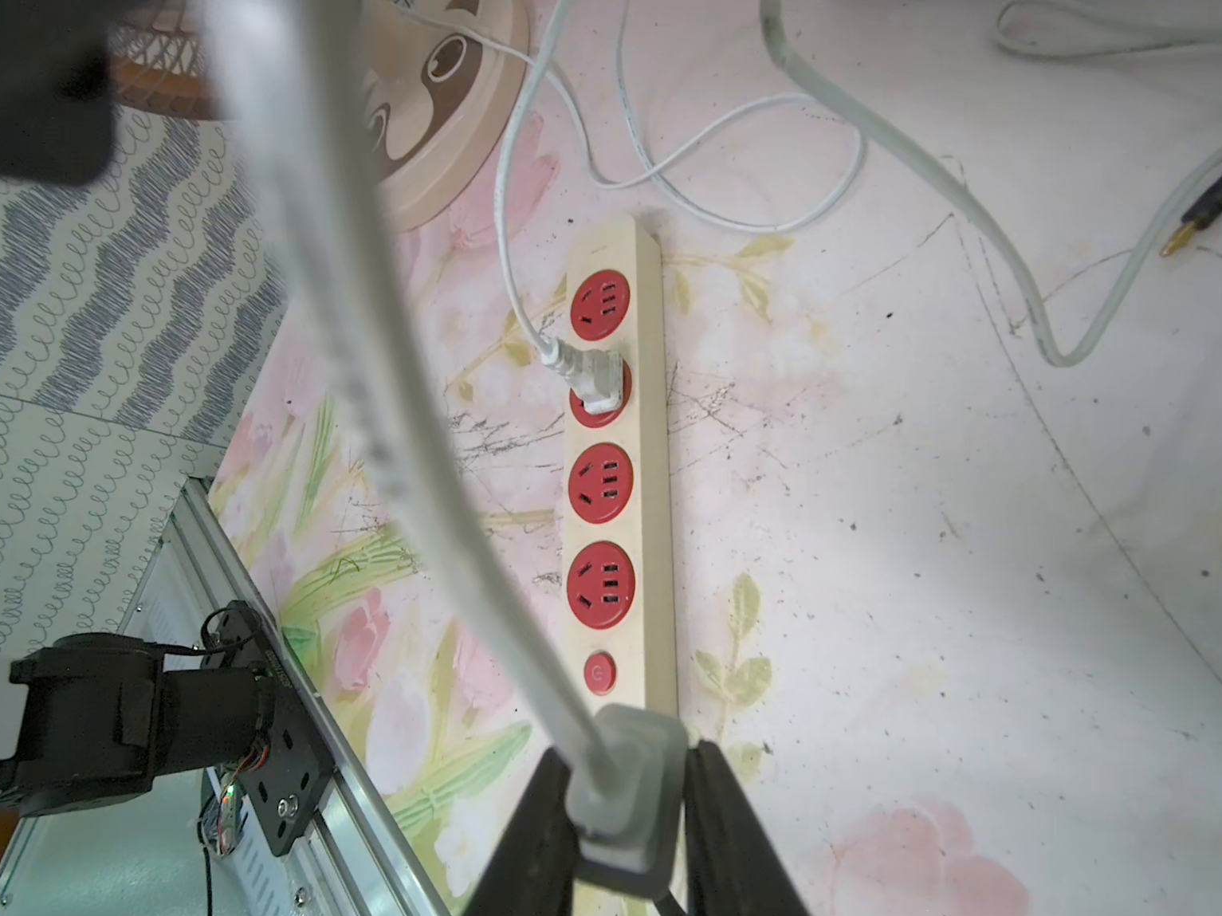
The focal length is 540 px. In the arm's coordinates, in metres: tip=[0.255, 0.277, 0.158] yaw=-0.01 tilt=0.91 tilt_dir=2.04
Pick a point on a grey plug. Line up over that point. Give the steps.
Grey plug: at (625, 788)
Where the gripper would land: (812, 707)
Gap right in the image ≈ 0.010 m, ignoring height (the point only appears left of the landing spot because of the viewpoint)
Gap up in the image ≈ 0.001 m
Image right, in the arm's axes = (cos(yaw), sin(yaw)) = (cos(-0.01), sin(-0.01)) = (1.000, -0.010)
Image up, in the arm's axes = (-sin(yaw), cos(yaw)) = (0.010, 1.000)
Move = gap right · image right + gap up · image up = 0.010 · (1.000, -0.010) + 0.001 · (0.010, 1.000) = (0.010, 0.001) m
Goal = tip + move = (0.255, 0.277) + (0.010, 0.001) = (0.265, 0.278) m
Distance to move = √(0.010² + 0.001²) = 0.010 m
Lined up before the move (within 0.02 m)? 0.010 < 0.02, so yes
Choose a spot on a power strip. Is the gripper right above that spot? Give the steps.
Power strip: at (654, 497)
Where the gripper would land: (812, 707)
Gap right in the image ≈ -0.061 m
Gap up in the image ≈ 0.085 m
Image right, in the arm's axes = (cos(yaw), sin(yaw)) = (cos(-0.01), sin(-0.01)) = (1.000, -0.010)
Image up, in the arm's axes = (-sin(yaw), cos(yaw)) = (0.010, 1.000)
Move = gap right · image right + gap up · image up = -0.061 · (1.000, -0.010) + 0.085 · (0.010, 1.000) = (-0.060, 0.086) m
Goal = tip + move = (0.255, 0.277) + (-0.060, 0.086) = (0.195, 0.363) m
Distance to move = √((-0.060)² + 0.086²) = 0.105 m
Lined up (within 0.02 m)? 0.105 ≥ 0.02, so no
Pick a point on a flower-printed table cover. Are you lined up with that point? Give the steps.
Flower-printed table cover: at (944, 580)
Where the gripper would land: (812, 707)
Gap right in the image ≈ 0.053 m
Gap up in the image ≈ 0.044 m
Image right, in the arm's axes = (cos(yaw), sin(yaw)) = (cos(-0.01), sin(-0.01)) = (1.000, -0.010)
Image up, in the arm's axes = (-sin(yaw), cos(yaw)) = (0.010, 1.000)
Move = gap right · image right + gap up · image up = 0.053 · (1.000, -0.010) + 0.044 · (0.010, 1.000) = (0.053, 0.043) m
Goal = tip + move = (0.255, 0.277) + (0.053, 0.043) = (0.308, 0.320) m
Distance to move = √(0.053² + 0.043²) = 0.068 m
Lined up (within 0.02 m)? 0.068 ≥ 0.02, so no
